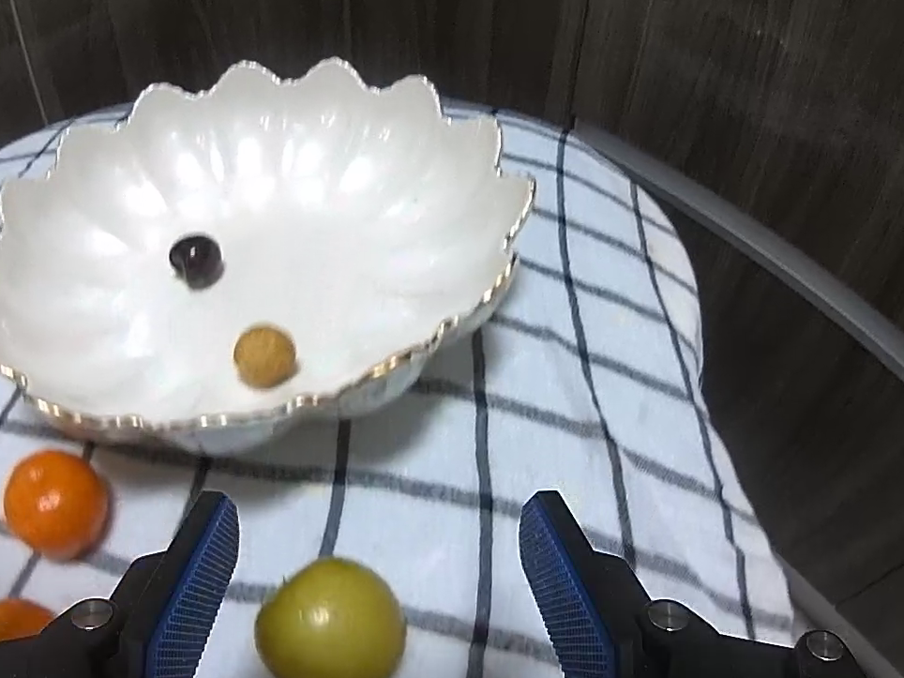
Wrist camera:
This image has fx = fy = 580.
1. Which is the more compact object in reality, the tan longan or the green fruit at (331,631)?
The tan longan
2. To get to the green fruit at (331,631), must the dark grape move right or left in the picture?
Right
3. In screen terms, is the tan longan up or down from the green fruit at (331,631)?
Up
